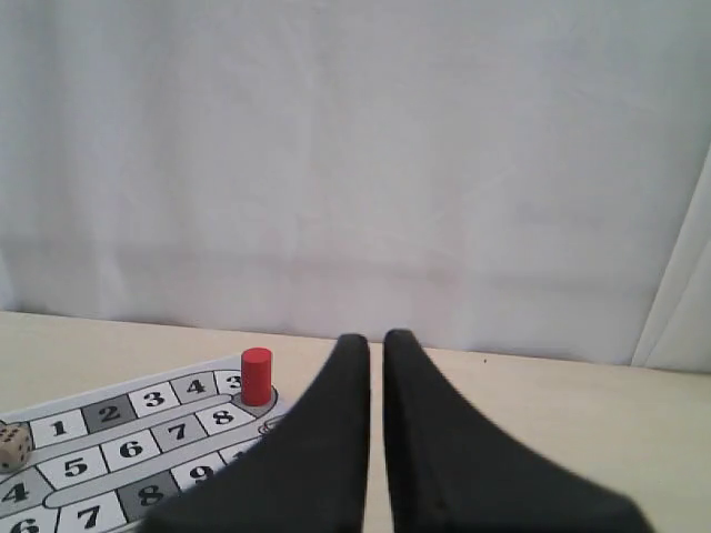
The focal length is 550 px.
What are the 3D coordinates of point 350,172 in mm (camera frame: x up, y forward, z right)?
(91, 694, -5)

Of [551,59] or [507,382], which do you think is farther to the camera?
[507,382]

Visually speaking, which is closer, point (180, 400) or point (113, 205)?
point (180, 400)

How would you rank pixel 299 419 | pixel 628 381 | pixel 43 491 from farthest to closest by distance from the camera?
pixel 628 381 → pixel 43 491 → pixel 299 419

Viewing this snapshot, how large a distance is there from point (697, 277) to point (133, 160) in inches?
28.70

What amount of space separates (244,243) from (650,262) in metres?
0.52

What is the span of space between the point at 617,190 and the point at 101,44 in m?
0.65

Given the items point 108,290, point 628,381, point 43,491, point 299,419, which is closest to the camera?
point 299,419

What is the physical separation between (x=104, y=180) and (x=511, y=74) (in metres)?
0.53

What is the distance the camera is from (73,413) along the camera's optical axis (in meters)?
0.57

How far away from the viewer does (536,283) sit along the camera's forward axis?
0.72 meters

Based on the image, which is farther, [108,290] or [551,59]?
[108,290]

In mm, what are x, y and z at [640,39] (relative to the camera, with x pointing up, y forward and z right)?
(230, 621, 321)

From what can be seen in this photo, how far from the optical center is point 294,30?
64.7 cm

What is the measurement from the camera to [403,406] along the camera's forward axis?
3.34 inches

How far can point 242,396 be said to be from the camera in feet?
2.01

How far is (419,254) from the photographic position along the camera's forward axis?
0.72m

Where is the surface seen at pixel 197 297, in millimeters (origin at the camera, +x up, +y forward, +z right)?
(-74, 766, -219)

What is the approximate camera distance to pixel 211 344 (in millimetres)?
727

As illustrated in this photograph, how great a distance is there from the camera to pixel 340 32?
0.64 metres

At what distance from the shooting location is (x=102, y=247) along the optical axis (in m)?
0.75

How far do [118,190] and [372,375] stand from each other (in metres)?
0.41

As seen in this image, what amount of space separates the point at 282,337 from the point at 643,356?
488 mm
